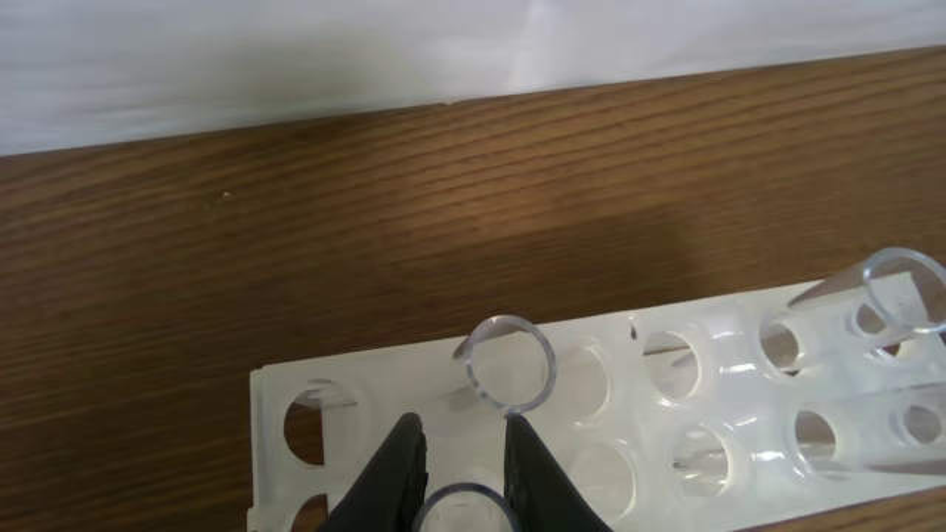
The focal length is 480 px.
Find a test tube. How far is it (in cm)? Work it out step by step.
Pixel: (500, 371)
Edge pixels: (439, 388), (552, 350)
Apparent span = sqrt((552 - 439)^2 + (388 - 350)^2) = 119 px
Actual span ≈ 2.8 cm
Depth = focal length * actual span / apparent span = 480 * 2.8 / 119 = 11.3 cm
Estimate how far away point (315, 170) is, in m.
0.228
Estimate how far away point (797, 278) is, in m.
0.233
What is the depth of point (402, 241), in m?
0.219
